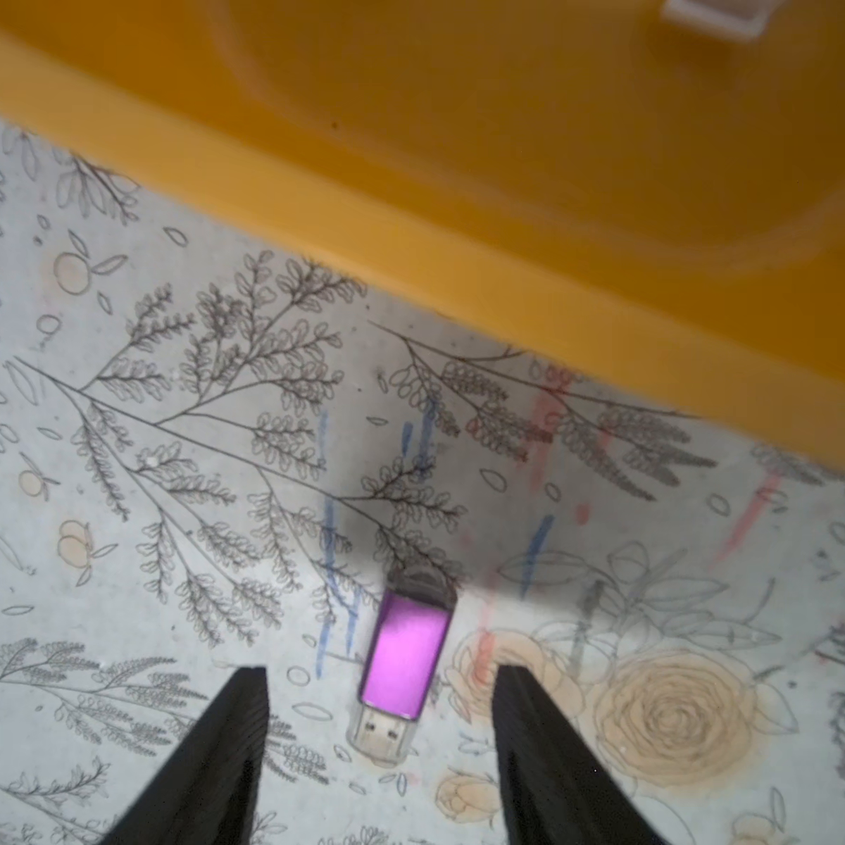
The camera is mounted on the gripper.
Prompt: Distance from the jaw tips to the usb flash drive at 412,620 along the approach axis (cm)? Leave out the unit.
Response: 1.9

